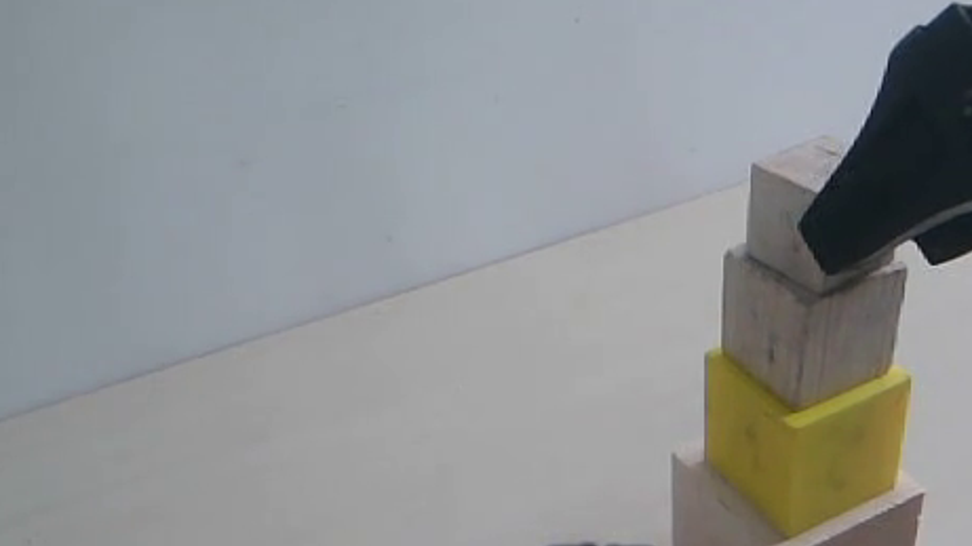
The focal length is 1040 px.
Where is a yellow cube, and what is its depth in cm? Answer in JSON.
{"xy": [806, 466], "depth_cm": 37.6}
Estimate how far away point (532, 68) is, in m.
0.64
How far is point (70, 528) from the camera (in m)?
0.51
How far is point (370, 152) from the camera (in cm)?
61.3
